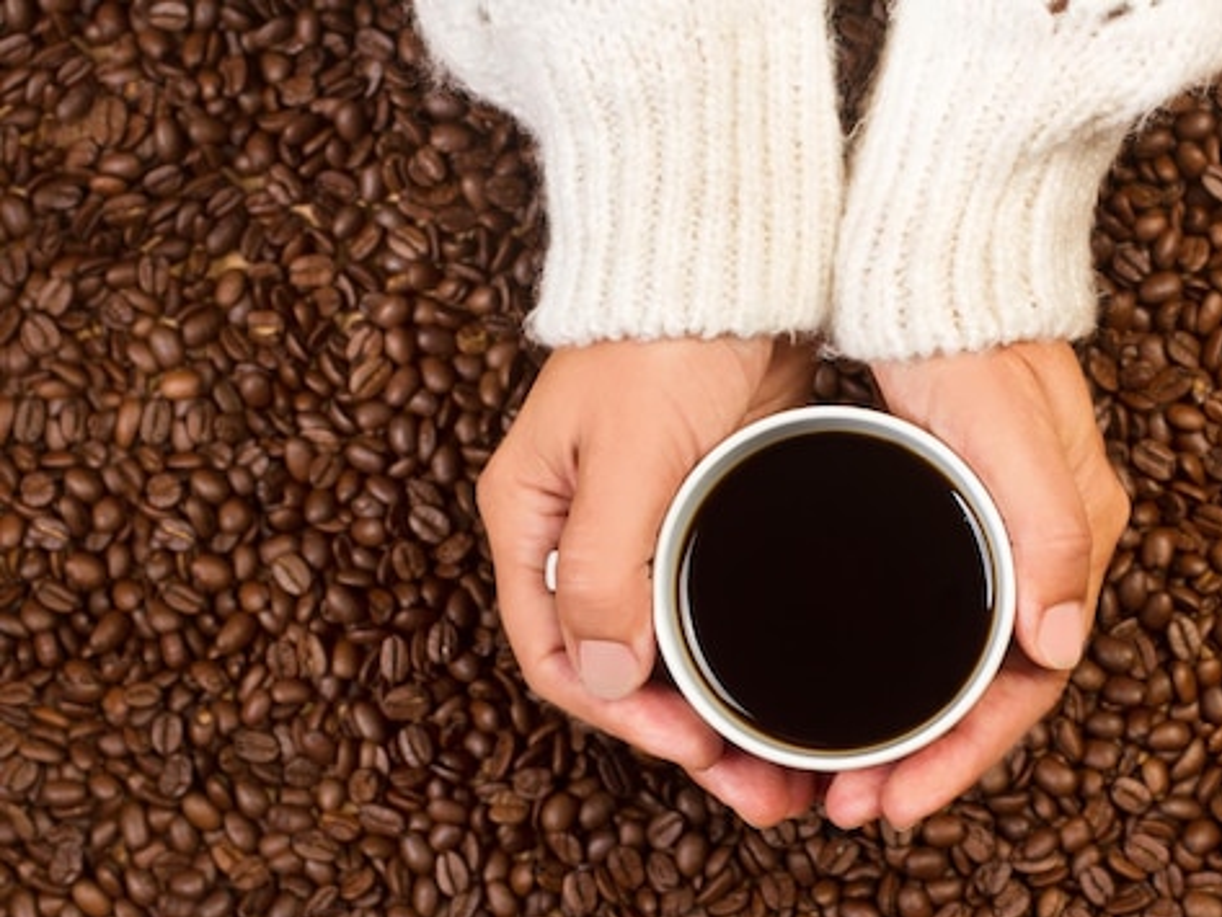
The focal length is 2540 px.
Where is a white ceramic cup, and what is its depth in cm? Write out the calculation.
Location: (685, 634)
Endpoints: (662, 657), (998, 512)
Span in pixels = √((998 - 662)² + (657 - 512)²) = 366 px
Actual span ≈ 8.2 cm
Distance = focal length · actual span / span in pixels = 2540 · 8.2 / 366 = 56.9 cm
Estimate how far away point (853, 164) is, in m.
0.644
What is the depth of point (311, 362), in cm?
73.9
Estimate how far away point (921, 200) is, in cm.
61.7
